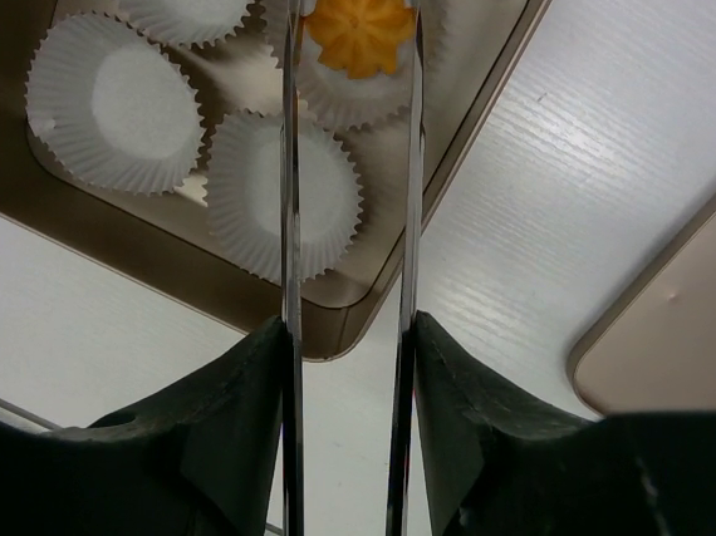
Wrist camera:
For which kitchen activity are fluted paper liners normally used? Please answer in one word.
Baking
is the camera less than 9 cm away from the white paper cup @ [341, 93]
No.
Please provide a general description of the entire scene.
The gripper's two dark fingers and thin metallic strips extend over a brownish metallic container holding several white fluted paper liners. A small orange, flower-shaped item is visible between the strips near the top of the view. The container rests on a pale surface, and part of another tan object is visible at the right.
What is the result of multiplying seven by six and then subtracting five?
Thirty-seven
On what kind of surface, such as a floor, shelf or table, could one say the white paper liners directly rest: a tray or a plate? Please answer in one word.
Tray
